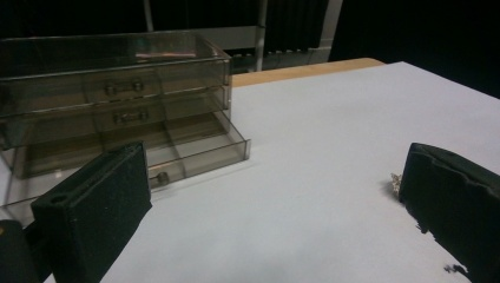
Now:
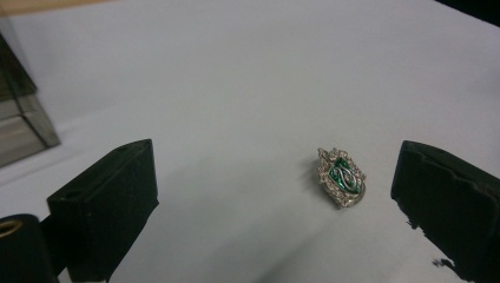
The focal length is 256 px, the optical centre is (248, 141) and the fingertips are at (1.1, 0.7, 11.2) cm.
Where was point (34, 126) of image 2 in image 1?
[237, 149]
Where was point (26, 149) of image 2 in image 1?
[231, 160]
